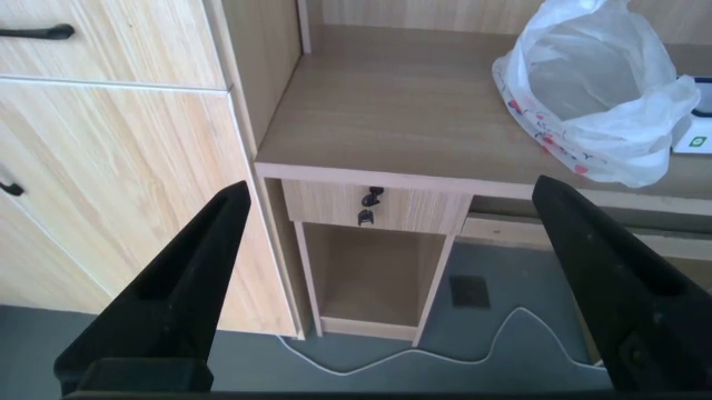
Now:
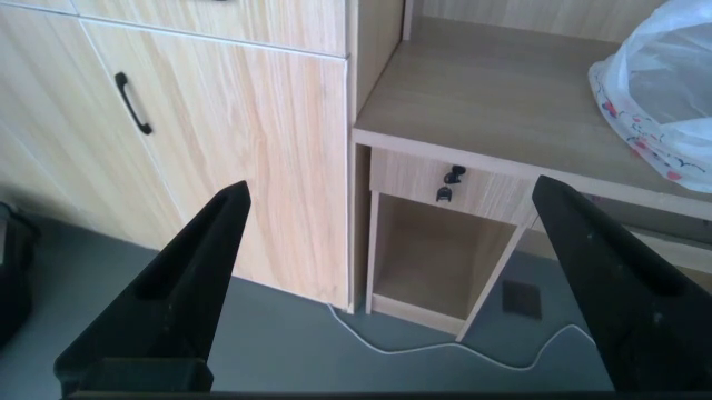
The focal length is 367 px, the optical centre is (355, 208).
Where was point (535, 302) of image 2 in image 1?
[482, 292]
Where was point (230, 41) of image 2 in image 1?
[88, 84]
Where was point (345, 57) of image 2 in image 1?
[227, 89]
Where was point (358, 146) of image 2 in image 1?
[267, 179]
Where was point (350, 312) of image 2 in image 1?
[301, 339]
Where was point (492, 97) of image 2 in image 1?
[401, 106]
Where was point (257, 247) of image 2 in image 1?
hidden
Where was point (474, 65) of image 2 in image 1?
[380, 72]
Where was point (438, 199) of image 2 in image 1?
[361, 222]
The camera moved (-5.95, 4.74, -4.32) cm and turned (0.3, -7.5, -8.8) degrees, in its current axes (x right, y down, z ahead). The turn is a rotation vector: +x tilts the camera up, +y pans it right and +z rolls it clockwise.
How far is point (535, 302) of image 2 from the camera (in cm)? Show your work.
Same point in image 1: (482, 292)
Lens distortion: small
Corrected for the turn = (482, 292) rotated by (-0.3, 7.5, 8.8) degrees = (523, 322)
Disparity in y = 322 - 302 = 20 px
Pixels from centre = 322 - 208 = 114 px
Depth = (focal length * move down - pixels from centre * move ahead) / disparity = (367 * 4.74 - 114 * (-4.32)) / 20 = (1739.58 - (-492.48)) / 20 = 2232.06 / 20 = 111.6 cm
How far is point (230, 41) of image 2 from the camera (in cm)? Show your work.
Same point in image 1: (88, 84)
Lens distortion: small
Corrected for the turn = (88, 84) rotated by (-0.3, 7.5, 8.8) degrees = (175, 63)
Disparity in x = 175 - 230 = -55 px
Pixels from centre = 175 - 355 = -180 px
Depth = (focal length * move right - pixels from centre * move ahead) / disparity = (367 * (-5.95) - (-180) * (-4.32)) / (-55) = (-2183.65 - 777.6) / (-55) = -2961.25 / (-55) = 53.8 cm
